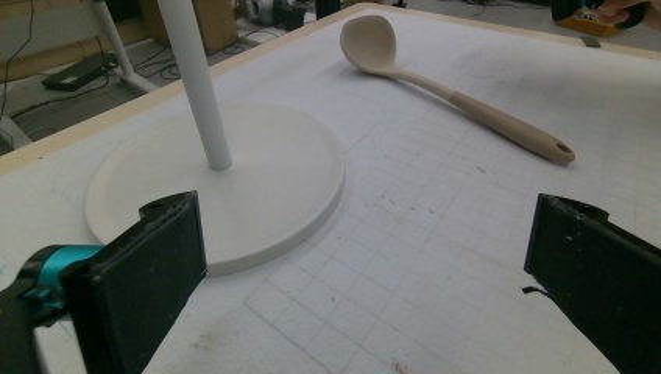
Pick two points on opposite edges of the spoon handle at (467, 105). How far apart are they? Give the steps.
Real span ≈ 22.3 cm
Opposite edges: (393, 69), (573, 158)
Span in the image = √((573 - 393)² + (158 - 69)²) = 201 px
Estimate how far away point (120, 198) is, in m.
0.254
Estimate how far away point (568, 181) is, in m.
0.286
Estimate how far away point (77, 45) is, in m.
2.050
